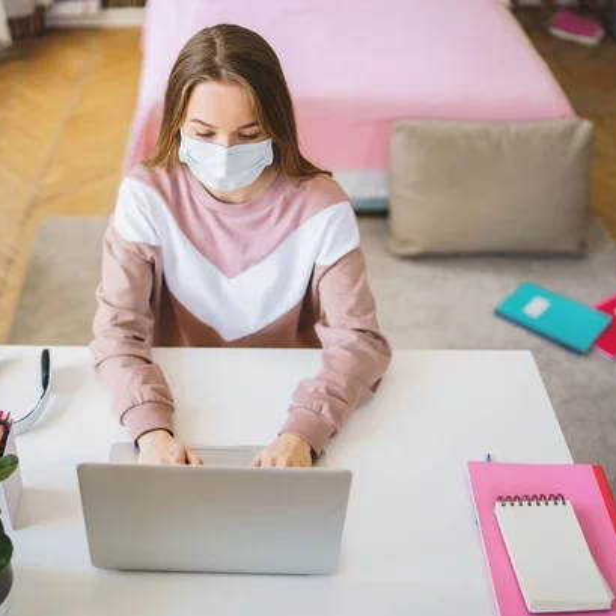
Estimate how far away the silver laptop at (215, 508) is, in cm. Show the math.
Edges: (81, 505), (346, 512)
True span ≈ 28.7 cm
Span in pixels = sqrt((346 - 81)^2 + (512 - 505)^2) = 265 px
Focal length ≈ 900 px
Distance = focal length * true span / span in pixels = 900 * 28.7 / 265 = 97.5 cm
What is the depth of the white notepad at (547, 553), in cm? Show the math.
Edges: (532, 494), (573, 612)
True span ≈ 14.5 cm
Span in pixels = sqrt((573 - 532)^2 + (612 - 494)^2) = 125 px
Distance = focal length * true span / span in pixels = 900 * 14.5 / 125 = 104.4 cm
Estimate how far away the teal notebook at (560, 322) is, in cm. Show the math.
Edges: (509, 294), (599, 337)
True span ≈ 27.2 cm
Span in pixels = sqrt((599 - 509)^2 + (337 - 294)^2) = 100 px
Distance = focal length * true span / span in pixels = 900 * 27.2 / 100 = 244.8 cm
